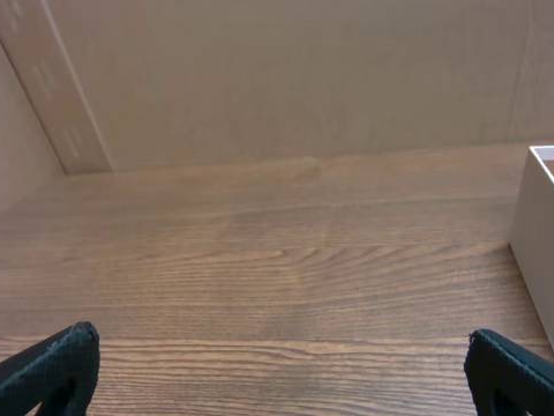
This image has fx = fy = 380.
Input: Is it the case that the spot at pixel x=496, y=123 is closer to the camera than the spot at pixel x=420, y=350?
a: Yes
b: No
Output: b
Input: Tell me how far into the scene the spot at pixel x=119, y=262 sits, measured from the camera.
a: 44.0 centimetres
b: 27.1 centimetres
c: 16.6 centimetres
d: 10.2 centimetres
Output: a
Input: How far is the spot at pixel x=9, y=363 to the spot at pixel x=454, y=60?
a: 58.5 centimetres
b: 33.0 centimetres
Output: a
